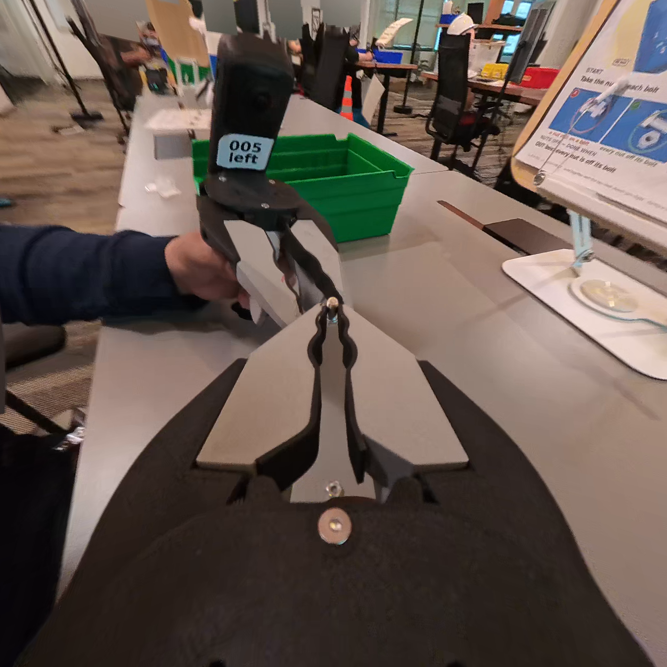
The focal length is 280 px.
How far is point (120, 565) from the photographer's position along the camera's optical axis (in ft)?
0.157

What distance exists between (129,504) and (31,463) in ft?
1.070

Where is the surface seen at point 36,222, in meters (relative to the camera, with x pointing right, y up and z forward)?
(-2.078, 0.779, 1.957)

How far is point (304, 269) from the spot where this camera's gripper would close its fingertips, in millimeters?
73

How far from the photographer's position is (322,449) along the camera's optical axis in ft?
0.735

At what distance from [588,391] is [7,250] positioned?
1.905ft

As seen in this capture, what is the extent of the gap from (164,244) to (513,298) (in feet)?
1.379

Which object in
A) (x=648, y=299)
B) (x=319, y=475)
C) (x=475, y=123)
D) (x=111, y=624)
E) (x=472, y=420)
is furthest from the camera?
(x=475, y=123)

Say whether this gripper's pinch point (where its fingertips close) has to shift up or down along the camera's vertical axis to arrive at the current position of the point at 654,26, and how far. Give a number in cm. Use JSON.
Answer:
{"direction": "up", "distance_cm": 25.5}

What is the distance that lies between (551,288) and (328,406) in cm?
35.4

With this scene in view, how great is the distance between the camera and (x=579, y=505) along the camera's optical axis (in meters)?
0.204

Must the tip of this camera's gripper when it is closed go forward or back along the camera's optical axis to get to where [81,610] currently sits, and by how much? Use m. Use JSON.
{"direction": "back", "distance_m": 0.109}

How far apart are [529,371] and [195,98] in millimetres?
1712

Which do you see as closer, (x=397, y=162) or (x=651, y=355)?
(x=651, y=355)

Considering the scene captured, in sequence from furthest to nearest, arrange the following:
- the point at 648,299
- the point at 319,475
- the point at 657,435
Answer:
the point at 648,299 > the point at 657,435 > the point at 319,475

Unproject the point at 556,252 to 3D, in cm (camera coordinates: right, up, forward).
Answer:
(35.9, 13.1, 45.1)

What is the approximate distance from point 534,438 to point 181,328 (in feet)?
1.170

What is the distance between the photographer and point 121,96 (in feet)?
8.906

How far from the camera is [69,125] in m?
3.605

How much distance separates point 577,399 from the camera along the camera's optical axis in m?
0.266

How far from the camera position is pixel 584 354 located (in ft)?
1.005

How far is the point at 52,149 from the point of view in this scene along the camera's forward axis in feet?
9.862

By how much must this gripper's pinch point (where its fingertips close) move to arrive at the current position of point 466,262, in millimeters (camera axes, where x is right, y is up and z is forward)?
(203, 93, 272)

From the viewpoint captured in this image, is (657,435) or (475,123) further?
(475,123)

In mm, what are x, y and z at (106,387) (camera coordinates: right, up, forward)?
(-205, -49, 253)

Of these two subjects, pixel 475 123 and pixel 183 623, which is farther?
pixel 475 123

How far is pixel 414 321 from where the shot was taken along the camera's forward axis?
33.1cm
